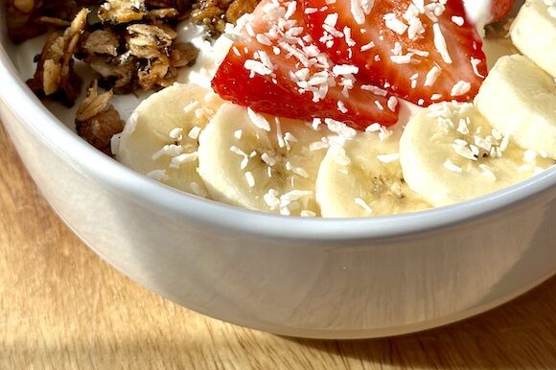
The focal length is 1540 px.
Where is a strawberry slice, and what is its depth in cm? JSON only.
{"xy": [294, 70], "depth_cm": 29.7}
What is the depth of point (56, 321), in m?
0.287
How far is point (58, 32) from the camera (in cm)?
31.1
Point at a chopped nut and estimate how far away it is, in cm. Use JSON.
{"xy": [98, 119], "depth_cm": 29.7}
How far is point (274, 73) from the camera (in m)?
0.295
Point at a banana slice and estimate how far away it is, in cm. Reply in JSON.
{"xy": [461, 154], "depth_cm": 28.5}
